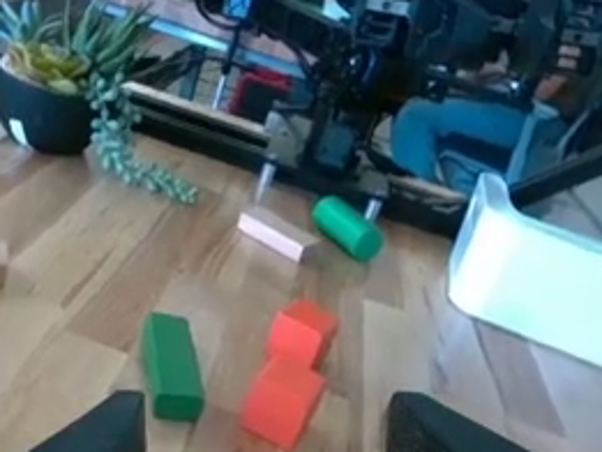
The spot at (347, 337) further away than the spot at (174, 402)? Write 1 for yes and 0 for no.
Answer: 1
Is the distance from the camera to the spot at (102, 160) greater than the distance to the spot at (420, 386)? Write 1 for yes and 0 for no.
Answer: 1
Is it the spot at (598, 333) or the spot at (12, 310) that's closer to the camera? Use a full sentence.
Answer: Between the spot at (598, 333) and the spot at (12, 310), the lens is nearest to the spot at (12, 310).
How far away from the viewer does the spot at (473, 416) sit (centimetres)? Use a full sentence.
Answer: The depth of the spot at (473, 416) is 46.1cm.
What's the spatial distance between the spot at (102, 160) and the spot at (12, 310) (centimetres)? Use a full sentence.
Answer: Measured point to point, the spot at (102, 160) and the spot at (12, 310) are 25.4cm apart.
